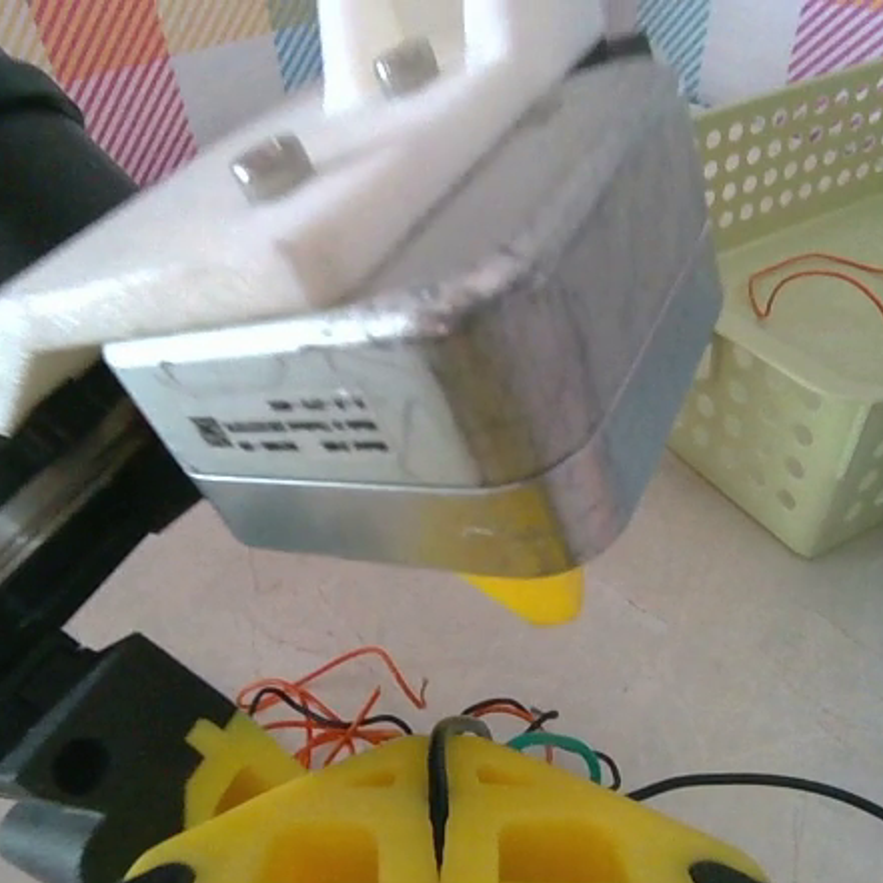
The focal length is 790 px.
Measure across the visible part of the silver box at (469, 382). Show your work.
Physical size ≈ 5.2 cm
Edges: (227, 523), (710, 242)
Size in pixels = √((710 − 227)² + (523 − 242)²) = 559 px
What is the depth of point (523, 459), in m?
0.053
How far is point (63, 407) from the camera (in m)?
0.094
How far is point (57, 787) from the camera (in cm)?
8.5
